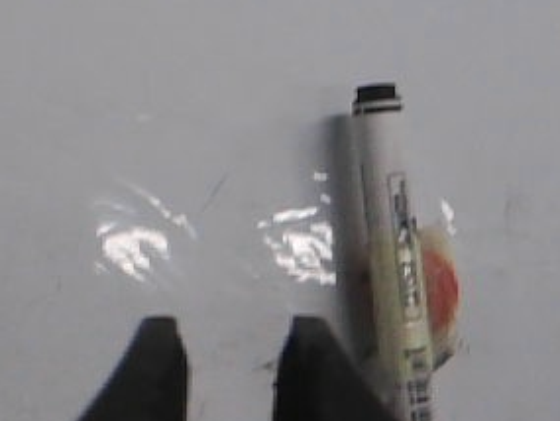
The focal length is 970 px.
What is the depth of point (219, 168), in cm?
29.6
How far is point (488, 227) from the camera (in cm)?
31.5
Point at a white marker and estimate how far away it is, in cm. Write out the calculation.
Position in the image: (403, 327)
Edges: (371, 273), (421, 266)
Size in the image = √((421 - 371)² + (273 - 266)²) = 50 px
Real size ≈ 1.5 cm
Depth = focal length × real size / size in the image = 970 × 1.5 / 50 = 29.1 cm
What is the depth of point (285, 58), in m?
0.30
